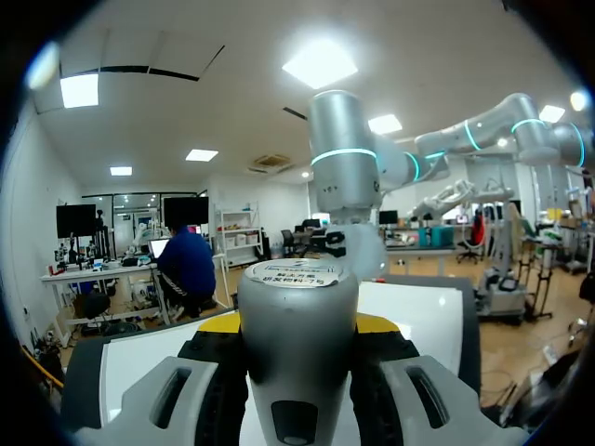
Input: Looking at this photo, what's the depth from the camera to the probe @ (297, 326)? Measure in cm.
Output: It's about 6.4 centimeters away.
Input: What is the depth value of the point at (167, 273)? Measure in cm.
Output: That's 138.4 centimeters.
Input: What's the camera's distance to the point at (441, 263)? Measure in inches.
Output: 51.3 inches.
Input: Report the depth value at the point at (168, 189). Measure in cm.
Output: Somewhere near 488.6 centimeters.
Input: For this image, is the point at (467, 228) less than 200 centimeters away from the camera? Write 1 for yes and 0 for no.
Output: 0
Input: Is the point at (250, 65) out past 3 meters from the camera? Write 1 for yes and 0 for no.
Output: 0
